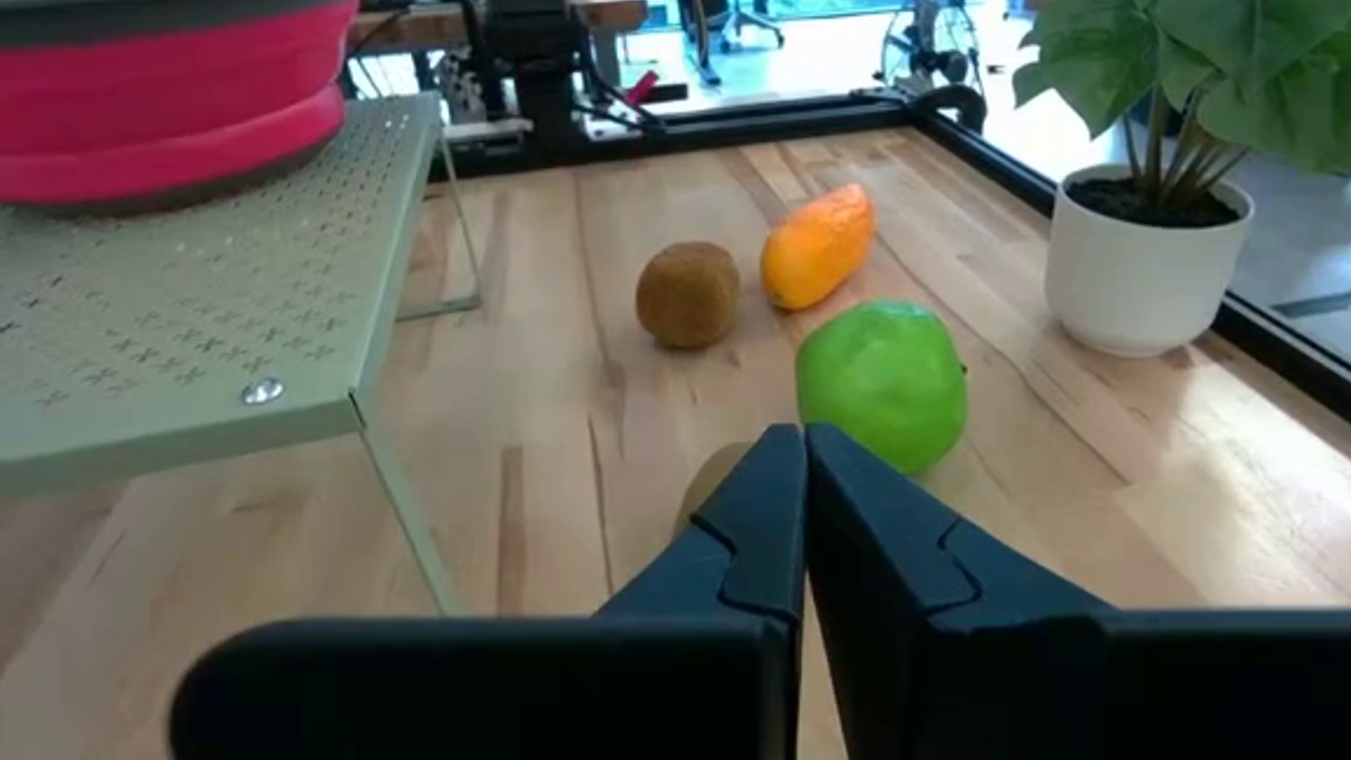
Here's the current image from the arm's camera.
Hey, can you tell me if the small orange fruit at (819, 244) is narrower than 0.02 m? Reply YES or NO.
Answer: NO
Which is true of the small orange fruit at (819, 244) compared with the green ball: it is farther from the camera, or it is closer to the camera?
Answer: farther
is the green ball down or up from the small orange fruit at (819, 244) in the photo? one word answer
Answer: down
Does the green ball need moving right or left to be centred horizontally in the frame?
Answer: left
